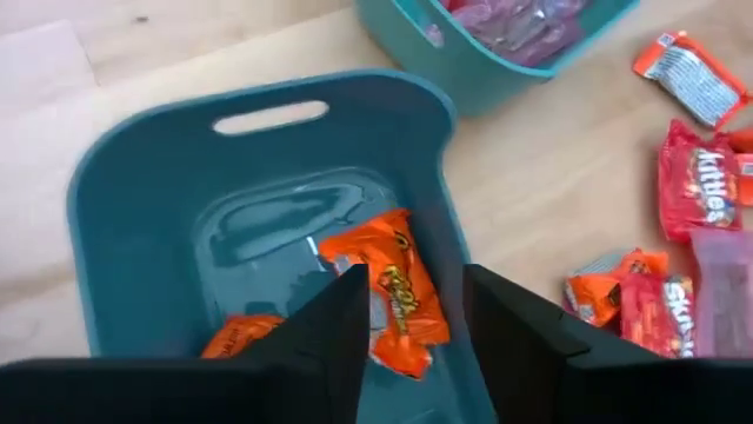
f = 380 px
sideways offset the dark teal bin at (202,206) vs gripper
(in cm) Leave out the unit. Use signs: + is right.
-10.2

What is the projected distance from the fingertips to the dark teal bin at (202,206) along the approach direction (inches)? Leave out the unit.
3.5

